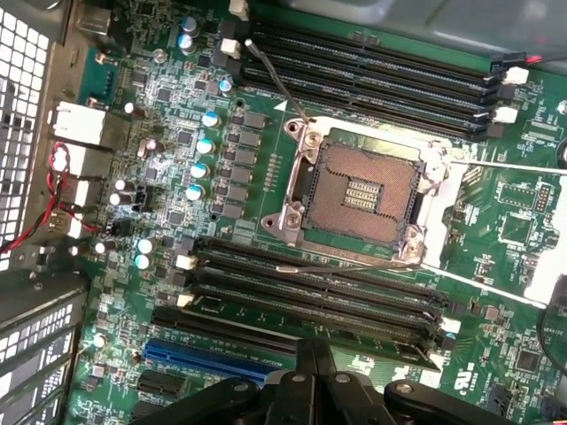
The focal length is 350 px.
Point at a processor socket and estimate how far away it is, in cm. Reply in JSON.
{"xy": [363, 190], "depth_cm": 20.0}
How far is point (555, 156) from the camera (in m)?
0.20
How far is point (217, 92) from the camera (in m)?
0.20
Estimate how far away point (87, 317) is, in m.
0.21
